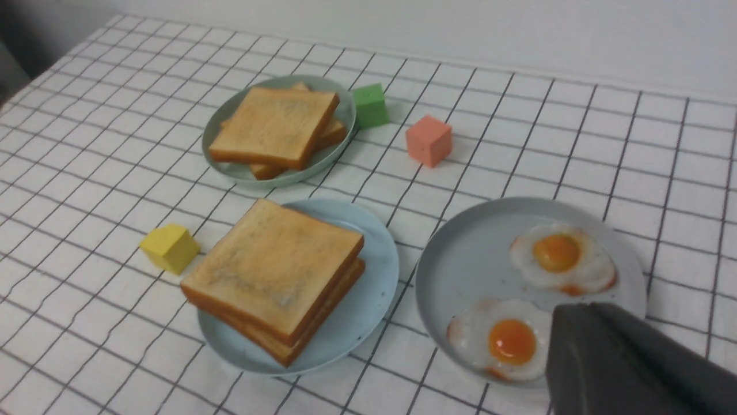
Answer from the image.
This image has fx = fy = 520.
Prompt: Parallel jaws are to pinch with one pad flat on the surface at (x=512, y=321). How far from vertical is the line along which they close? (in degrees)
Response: 11°

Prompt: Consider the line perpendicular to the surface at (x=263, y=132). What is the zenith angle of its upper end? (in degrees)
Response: 3°

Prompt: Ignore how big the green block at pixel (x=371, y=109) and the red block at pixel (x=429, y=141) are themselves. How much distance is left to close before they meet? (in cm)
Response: 6.1 centimetres

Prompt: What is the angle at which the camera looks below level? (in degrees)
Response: 47°

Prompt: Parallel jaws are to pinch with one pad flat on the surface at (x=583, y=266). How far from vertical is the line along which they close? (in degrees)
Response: 4°

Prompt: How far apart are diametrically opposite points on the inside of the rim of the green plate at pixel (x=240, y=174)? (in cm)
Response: 17.9 centimetres

